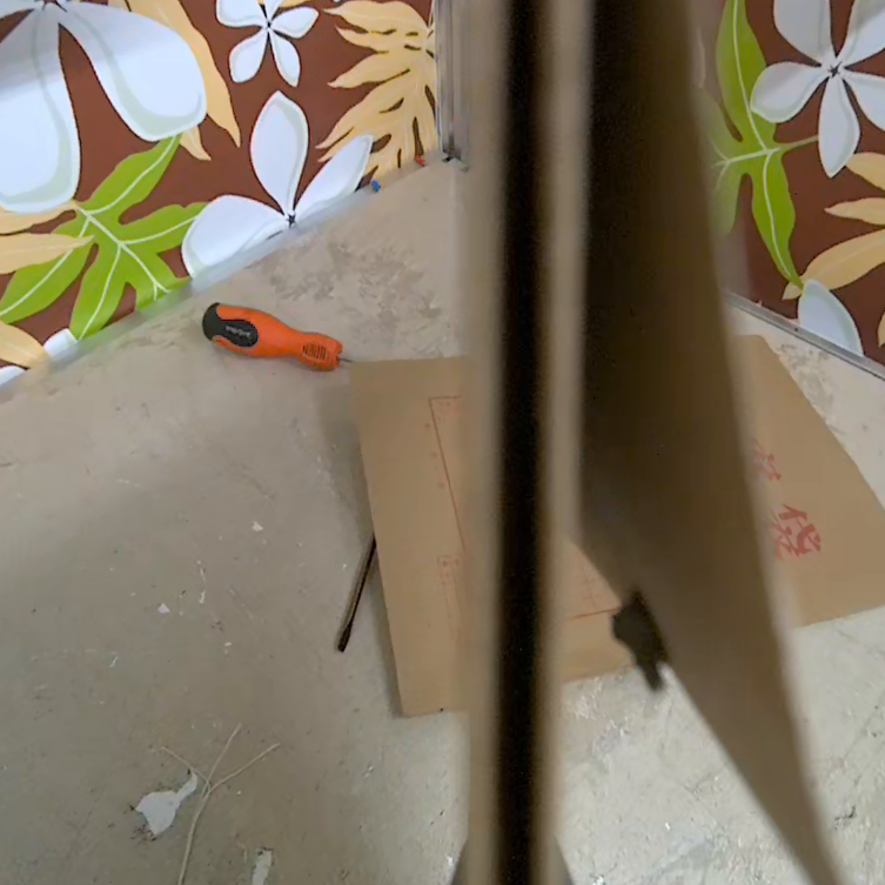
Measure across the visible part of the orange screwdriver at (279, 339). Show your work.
Real size ~ 10.7 cm
Edge pixels: (203, 320), (340, 355)
Size in pixels = sqrt((340 - 203)**2 + (355 - 320)**2) = 141 px
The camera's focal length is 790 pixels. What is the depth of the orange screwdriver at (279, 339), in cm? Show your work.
Depth = focal length * real size / size in pixels = 790 * 10.7 / 141 = 60.0 cm
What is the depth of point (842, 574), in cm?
50.1
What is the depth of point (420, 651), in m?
0.441
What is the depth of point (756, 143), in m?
0.675
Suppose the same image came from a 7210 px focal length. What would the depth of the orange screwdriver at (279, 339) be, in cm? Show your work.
Depth = focal length * real size / size in pixels = 7210 * 10.7 / 141 = 547.1 cm
